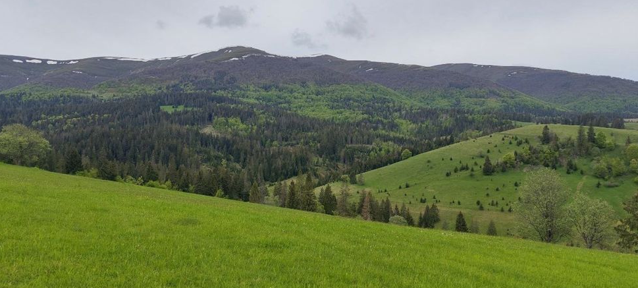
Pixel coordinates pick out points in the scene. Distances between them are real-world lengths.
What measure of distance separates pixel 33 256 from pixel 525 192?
3104 inches

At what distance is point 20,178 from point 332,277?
152ft

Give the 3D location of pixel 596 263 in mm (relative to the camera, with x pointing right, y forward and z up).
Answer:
(16631, 21183, -7190)

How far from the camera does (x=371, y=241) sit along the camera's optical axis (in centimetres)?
1949

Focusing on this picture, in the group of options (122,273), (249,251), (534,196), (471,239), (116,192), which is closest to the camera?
(122,273)

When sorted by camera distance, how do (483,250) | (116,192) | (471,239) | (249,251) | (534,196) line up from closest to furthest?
(249,251) → (483,250) → (471,239) → (116,192) → (534,196)

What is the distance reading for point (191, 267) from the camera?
12.7 meters

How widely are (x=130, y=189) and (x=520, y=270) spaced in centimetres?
4913

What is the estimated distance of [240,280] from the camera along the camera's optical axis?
12.0m

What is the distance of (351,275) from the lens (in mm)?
13238

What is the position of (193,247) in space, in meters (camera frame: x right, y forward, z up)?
(-5.32, 14.84, -4.39)

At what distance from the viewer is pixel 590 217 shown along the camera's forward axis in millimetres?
69389

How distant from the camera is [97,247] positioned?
44.7ft

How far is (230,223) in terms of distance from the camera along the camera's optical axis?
19902mm

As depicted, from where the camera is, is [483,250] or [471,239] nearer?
[483,250]

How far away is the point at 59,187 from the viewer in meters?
30.8

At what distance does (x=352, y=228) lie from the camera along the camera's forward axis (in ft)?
75.4

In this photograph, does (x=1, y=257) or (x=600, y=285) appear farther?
(x=600, y=285)

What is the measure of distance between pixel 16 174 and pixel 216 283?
55.6m

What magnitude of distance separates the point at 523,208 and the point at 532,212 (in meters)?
2.18

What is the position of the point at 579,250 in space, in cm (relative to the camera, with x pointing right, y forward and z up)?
(2026, 2750, -826)

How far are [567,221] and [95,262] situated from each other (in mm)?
79020

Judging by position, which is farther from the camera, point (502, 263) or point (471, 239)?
point (471, 239)
